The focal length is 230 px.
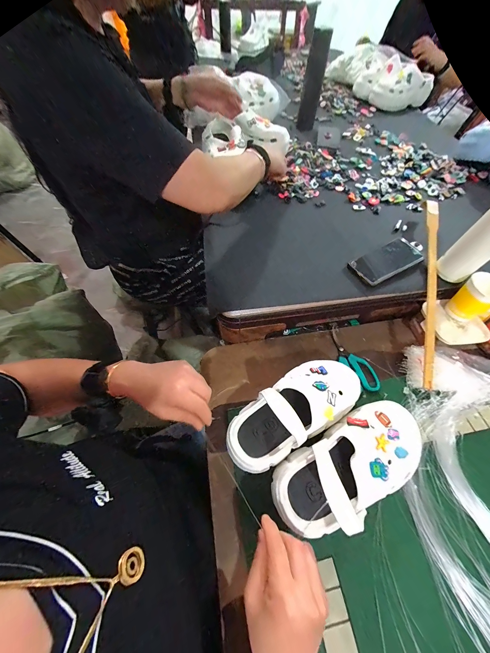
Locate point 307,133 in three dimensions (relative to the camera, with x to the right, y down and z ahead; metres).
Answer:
(0.235, -0.727, 0.867)

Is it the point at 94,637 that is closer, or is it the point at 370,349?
the point at 94,637

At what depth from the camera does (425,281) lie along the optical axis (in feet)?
1.577

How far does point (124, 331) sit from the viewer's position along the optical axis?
1.321 m

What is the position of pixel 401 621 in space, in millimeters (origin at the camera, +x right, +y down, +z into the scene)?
(210, 397, 309)

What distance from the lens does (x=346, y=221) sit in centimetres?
58.2

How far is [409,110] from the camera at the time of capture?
1.012m

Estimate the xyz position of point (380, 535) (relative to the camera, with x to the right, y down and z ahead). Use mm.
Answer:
(207, 318, 350)

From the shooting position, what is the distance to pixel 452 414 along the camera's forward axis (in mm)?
417

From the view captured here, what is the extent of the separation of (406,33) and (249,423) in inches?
85.10

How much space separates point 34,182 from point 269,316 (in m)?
2.446

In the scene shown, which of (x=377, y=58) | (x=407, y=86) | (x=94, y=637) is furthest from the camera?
(x=377, y=58)

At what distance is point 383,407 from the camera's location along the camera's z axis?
1.272ft

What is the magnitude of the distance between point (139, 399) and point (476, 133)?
1.115 metres

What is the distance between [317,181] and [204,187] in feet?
1.353

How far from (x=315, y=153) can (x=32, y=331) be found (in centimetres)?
90.3

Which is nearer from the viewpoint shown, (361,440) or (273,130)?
(361,440)

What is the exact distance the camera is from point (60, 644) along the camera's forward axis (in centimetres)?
15.1

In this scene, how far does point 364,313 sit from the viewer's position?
520 millimetres

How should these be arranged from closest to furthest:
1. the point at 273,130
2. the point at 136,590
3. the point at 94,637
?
the point at 94,637, the point at 136,590, the point at 273,130

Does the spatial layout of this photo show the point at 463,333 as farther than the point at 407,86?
No

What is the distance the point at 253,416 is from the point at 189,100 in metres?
0.813

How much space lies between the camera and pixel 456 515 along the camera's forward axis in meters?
0.351
